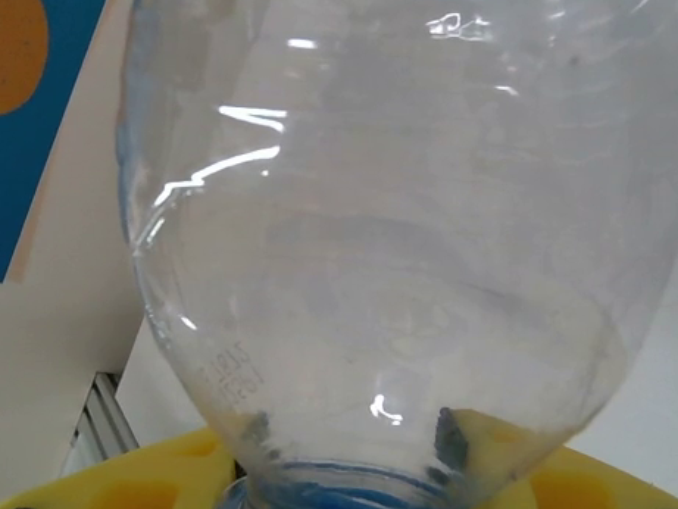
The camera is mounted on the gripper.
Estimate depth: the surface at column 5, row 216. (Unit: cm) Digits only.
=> 57.4
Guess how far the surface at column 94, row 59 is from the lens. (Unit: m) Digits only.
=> 0.587
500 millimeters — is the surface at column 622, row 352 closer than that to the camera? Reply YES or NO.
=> YES.
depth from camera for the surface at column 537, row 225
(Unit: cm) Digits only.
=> 24.1
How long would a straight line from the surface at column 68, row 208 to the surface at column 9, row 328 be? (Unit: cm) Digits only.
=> 13.9
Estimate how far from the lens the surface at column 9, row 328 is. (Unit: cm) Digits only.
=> 60.0
